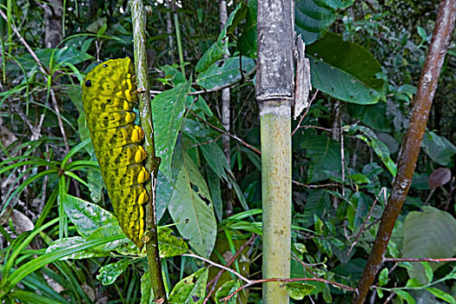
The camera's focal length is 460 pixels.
Can you tell how far the large oval leaf near (194, 208) is from the camera?
1) 67.4 centimetres 2) 22.5 centimetres 3) 116.4 centimetres 4) 39.0 centimetres
=> 4
What depth does the camera see the point at (180, 106) at?
1) 31.8 centimetres 2) 68.1 centimetres
=> 1
Would you say the point at (93, 95) or the point at (274, 200) is farther from the camera?
1) the point at (93, 95) 2) the point at (274, 200)
=> 2
How far is the point at (121, 245) from me, looking through this camera?
1) 28.1 centimetres 2) 47.0 centimetres 3) 78.6 centimetres 4) 16.8 centimetres
=> 1
From the large oval leaf near (194, 208), how far is the point at (93, 95)?
1) 5.3 centimetres 2) 18.9 centimetres 3) 10.0 centimetres
=> 2
